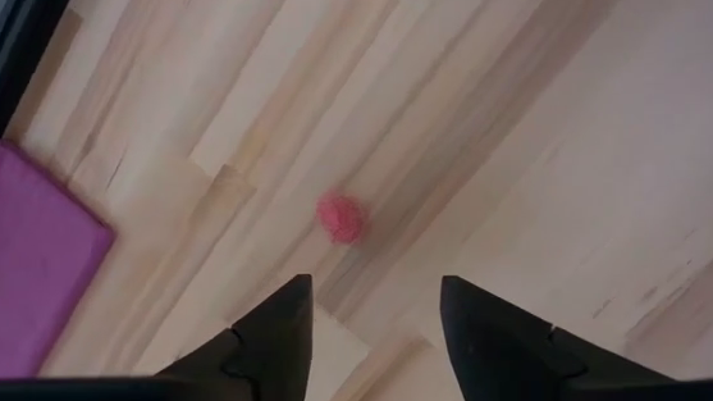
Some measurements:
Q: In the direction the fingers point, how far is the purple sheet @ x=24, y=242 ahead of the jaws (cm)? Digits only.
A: 16.3
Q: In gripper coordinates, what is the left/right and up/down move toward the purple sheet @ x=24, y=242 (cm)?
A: left 22.7; down 5.2
